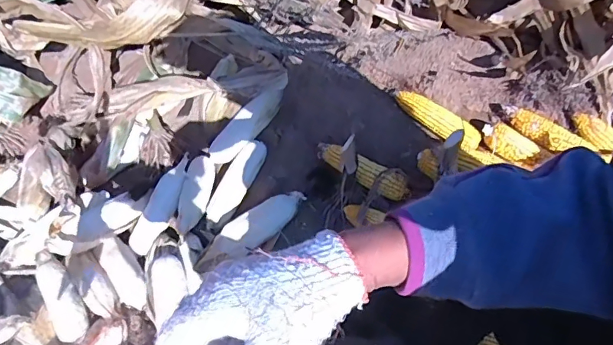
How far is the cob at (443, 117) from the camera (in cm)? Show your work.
Edges: (395, 94), (478, 145)
Real size ~ 19.3 cm
Size in pixels = sqrt((478 - 395)**2 + (145 - 94)**2) = 97 px
Focal length ~ 460 px
Depth = focal length * real size / size in pixels = 460 * 19.3 / 97 = 91.5 cm
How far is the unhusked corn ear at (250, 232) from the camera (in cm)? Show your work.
Edges: (196, 263), (306, 198)
Real size ~ 23.2 cm
Size in pixels = sqrt((306 - 196)**2 + (263 - 198)**2) = 128 px
Depth = focal length * real size / size in pixels = 460 * 23.2 / 128 = 83.4 cm
